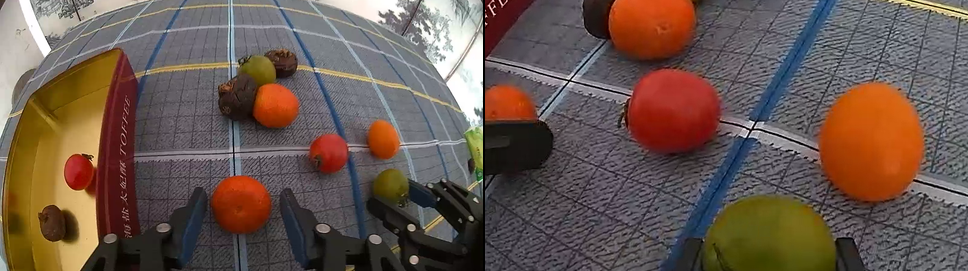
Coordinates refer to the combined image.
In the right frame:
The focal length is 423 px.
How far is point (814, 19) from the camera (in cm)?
20.0
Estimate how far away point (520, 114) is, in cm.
15.2
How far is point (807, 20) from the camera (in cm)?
20.0
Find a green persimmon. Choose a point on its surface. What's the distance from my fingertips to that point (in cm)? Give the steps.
Where the fingertips would meet: at (770, 259), depth ≈ 12.9 cm
Green persimmon: at (768, 261), depth ≈ 9.6 cm
Forward = object depth − fingertip depth = 9.6 − 12.9 = -3.3 cm
Right of the fingertips ≈ -0.1 cm
Down from the fingertips ≈ -0.9 cm
Total distance = √(forward² + right² + down²) = √((-3.3)² + (-0.1)² + (-0.9)²) = 3.4 cm
